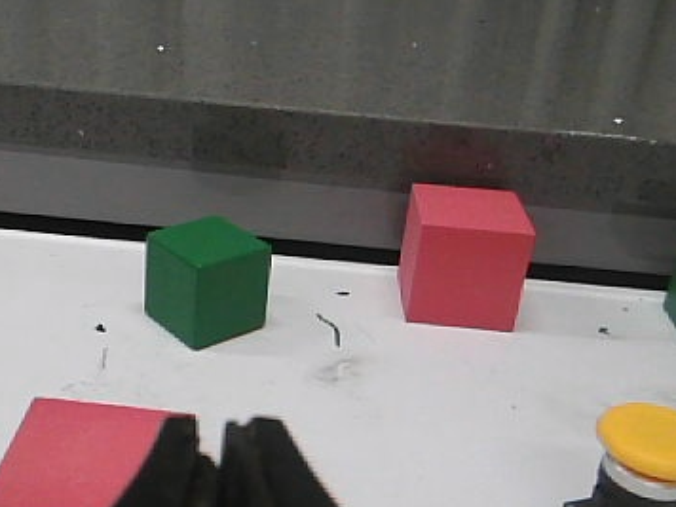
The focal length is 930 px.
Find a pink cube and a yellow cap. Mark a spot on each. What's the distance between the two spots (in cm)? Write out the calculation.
Pink cube: at (469, 238), depth ~ 48.9 cm
Yellow cap: at (659, 443), depth ~ 30.3 cm
Offset in the image plane ~ 7.5 cm
Depth offset = 48.9 - 30.3 = 18.6 cm
Total distance = sqrt(offset in the image plane**2 + depth offset**2) = sqrt(7.5**2 + 18.6**2) = 20.1 cm
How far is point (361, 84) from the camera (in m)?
0.599
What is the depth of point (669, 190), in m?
0.542
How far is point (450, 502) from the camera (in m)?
0.385
